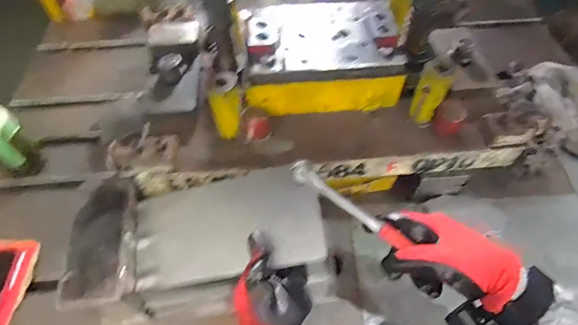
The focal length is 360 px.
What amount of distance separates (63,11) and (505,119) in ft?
3.88

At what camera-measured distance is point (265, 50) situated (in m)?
0.53

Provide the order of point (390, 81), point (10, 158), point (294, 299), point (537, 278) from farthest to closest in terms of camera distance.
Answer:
1. point (10, 158)
2. point (390, 81)
3. point (294, 299)
4. point (537, 278)

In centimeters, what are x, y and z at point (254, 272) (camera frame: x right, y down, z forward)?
(-3.7, 12.1, 40.2)

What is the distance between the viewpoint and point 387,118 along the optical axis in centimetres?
56.2

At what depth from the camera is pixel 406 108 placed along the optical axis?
56.2 centimetres

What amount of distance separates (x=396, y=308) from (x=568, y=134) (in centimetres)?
47.4

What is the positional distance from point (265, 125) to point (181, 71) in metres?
0.18

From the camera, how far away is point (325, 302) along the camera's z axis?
52.7cm

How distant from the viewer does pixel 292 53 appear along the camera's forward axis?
53.3 cm

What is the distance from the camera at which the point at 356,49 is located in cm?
53.4

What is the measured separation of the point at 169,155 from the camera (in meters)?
0.51

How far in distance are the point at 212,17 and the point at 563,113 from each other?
66.9cm

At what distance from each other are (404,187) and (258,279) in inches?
15.52

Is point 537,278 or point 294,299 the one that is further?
point 294,299

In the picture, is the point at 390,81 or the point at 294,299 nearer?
the point at 294,299

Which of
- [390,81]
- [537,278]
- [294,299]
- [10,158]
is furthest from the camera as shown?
[10,158]

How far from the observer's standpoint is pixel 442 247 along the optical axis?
1.160 feet

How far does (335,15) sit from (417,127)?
0.730 ft

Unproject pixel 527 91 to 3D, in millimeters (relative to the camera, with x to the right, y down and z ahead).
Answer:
(490, -146, 723)

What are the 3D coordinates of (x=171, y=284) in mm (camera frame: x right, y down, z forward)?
(-158, 165, 497)

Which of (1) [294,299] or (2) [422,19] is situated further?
(2) [422,19]

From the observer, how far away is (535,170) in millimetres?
647
